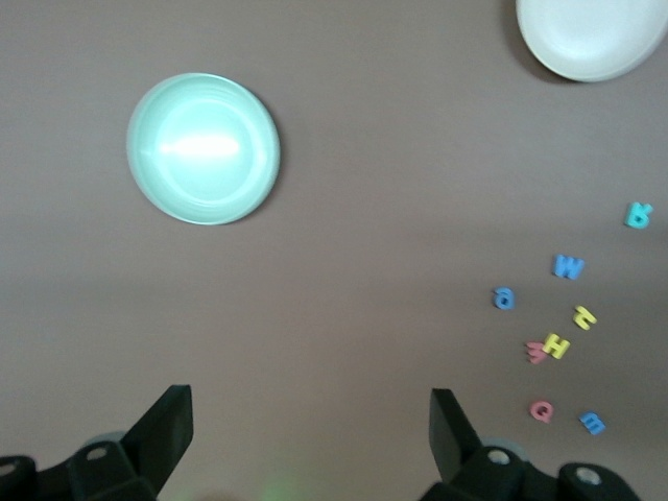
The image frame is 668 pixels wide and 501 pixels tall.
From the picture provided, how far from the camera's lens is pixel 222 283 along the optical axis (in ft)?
1.99

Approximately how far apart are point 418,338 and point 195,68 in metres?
0.51

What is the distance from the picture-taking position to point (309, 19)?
0.54m

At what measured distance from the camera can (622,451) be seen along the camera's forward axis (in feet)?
2.18

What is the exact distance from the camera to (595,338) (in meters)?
0.63

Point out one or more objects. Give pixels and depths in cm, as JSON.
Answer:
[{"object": "green plate", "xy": [204, 149], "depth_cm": 56.3}]

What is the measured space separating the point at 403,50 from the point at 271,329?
0.44m

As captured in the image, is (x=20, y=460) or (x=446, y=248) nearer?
(x=20, y=460)

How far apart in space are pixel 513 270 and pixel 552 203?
0.11 metres

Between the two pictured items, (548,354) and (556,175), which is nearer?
(556,175)

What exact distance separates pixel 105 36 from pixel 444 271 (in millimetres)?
575

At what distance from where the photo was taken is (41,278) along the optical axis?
605mm

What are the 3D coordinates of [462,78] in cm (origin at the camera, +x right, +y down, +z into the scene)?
(17.3, -24.3, 55.4)

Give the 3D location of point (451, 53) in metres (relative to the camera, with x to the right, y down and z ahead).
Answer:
(0.156, -0.275, 0.548)

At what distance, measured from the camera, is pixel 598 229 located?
0.59 m

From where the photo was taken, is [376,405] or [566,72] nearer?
[566,72]

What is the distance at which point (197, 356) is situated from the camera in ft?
2.06

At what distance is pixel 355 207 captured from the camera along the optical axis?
1.923 feet
